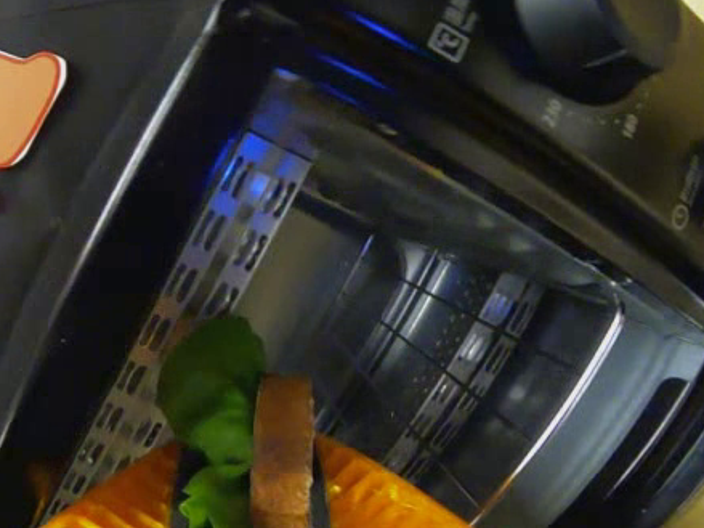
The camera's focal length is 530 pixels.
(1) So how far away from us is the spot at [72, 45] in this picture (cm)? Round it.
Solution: 42 cm
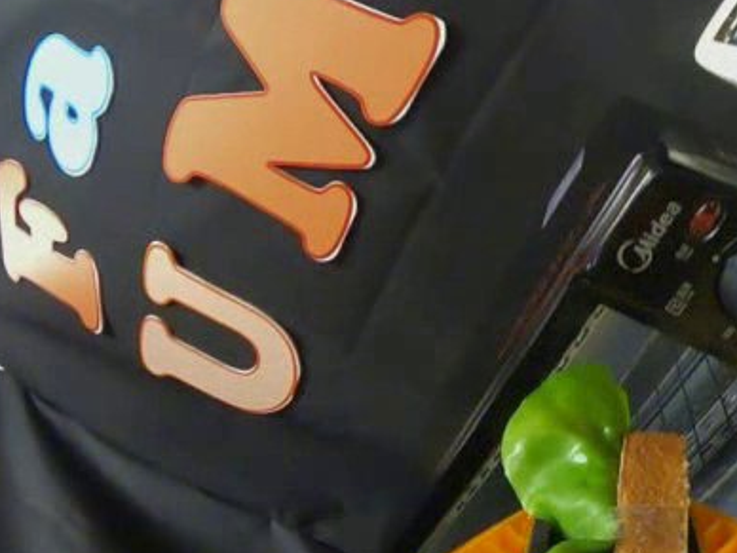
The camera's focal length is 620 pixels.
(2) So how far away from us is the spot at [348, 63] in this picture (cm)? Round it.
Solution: 64 cm
